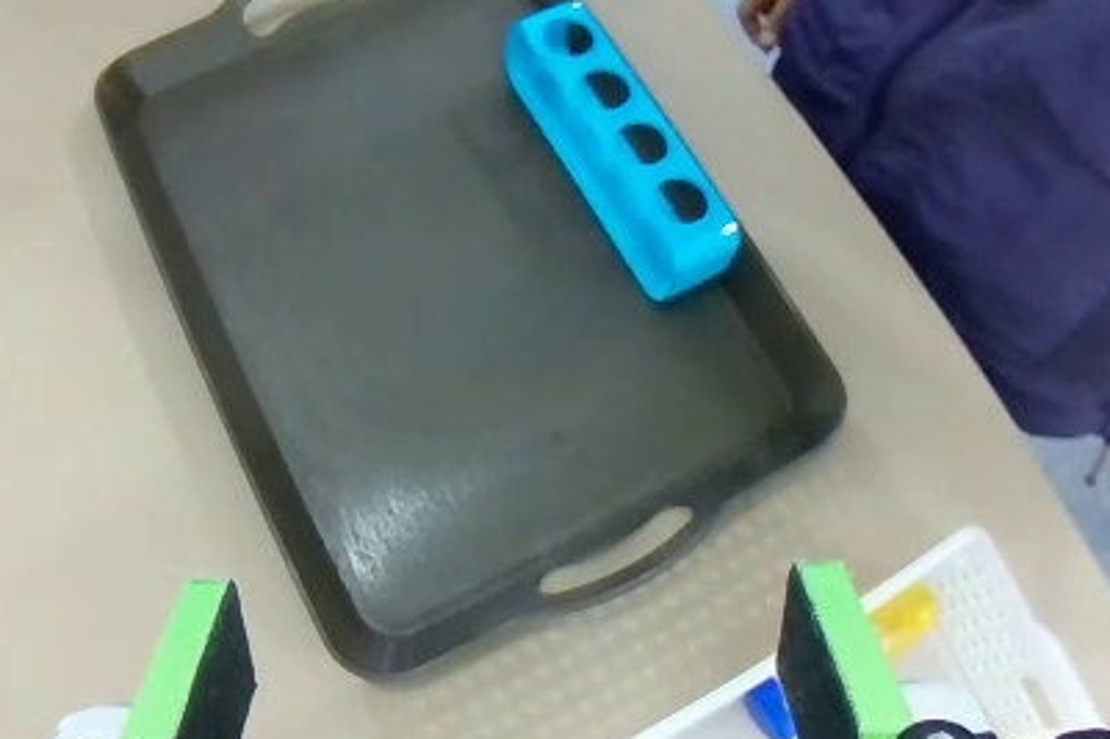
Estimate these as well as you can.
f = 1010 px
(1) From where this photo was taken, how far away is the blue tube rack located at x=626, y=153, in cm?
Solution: about 51.1 cm
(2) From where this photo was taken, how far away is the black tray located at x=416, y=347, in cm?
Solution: about 52.3 cm
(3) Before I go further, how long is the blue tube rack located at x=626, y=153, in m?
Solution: about 0.174 m
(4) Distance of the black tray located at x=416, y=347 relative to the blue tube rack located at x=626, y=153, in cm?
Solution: about 14.8 cm
